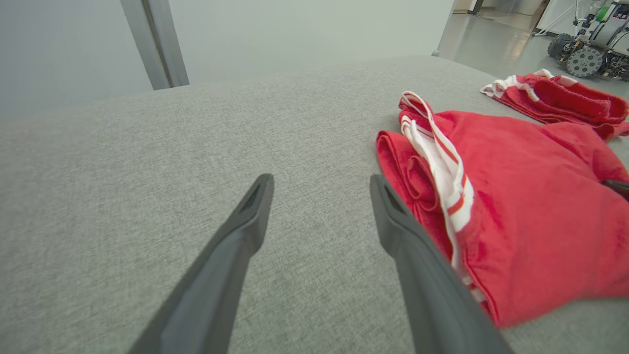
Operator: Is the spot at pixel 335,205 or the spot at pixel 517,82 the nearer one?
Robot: spot at pixel 335,205
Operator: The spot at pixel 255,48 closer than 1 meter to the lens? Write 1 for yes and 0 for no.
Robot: 1
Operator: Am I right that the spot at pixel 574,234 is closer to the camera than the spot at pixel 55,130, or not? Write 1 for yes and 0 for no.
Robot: 1
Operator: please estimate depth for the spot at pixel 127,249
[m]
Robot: 0.127
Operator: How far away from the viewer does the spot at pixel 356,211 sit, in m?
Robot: 0.160
